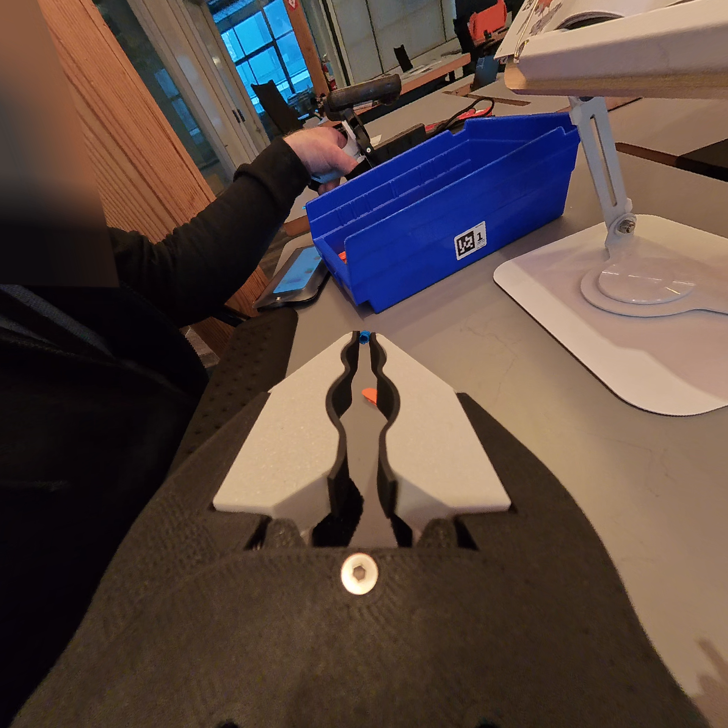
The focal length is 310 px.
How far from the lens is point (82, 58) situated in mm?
461

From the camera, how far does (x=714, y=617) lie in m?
0.129

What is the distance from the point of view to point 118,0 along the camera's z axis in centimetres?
291.0

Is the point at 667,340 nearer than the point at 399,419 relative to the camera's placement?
No

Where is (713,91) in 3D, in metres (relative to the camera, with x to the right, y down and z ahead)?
(0.146, -0.114, 0.128)

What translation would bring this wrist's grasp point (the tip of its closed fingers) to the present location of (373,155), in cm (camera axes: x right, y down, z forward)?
(1.4, -30.8, 32.1)

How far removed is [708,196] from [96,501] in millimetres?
622

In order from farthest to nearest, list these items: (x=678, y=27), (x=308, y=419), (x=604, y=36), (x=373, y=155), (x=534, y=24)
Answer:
(x=373, y=155), (x=534, y=24), (x=604, y=36), (x=678, y=27), (x=308, y=419)

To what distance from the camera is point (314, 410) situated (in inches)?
3.46

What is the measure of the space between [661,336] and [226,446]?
292 mm

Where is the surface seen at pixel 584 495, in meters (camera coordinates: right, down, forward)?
(0.126, 0.075, 0.175)

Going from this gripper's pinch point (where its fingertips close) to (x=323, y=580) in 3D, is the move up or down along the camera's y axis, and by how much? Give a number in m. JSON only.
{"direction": "down", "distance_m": 0.049}

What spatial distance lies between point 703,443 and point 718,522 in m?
0.044

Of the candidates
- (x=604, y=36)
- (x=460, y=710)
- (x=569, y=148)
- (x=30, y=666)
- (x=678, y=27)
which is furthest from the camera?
(x=569, y=148)

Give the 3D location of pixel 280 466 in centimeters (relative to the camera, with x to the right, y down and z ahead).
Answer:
(-2.0, 2.4, 7.2)

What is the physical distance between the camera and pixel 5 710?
0.193 m

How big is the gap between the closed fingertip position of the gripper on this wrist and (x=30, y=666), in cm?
30.9

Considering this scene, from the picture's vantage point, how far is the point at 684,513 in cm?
15.4

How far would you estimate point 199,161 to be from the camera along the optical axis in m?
3.906

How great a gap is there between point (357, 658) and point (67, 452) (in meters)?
0.290

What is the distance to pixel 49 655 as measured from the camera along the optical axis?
0.208 metres

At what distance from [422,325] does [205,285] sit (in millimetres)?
317

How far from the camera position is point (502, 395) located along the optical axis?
0.779 feet

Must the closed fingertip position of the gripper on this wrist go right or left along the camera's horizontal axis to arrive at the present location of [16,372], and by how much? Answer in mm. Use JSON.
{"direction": "left", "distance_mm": 256}

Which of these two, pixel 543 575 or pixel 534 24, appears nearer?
pixel 543 575

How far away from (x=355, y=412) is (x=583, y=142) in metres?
0.289

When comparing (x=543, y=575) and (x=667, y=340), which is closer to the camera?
(x=543, y=575)
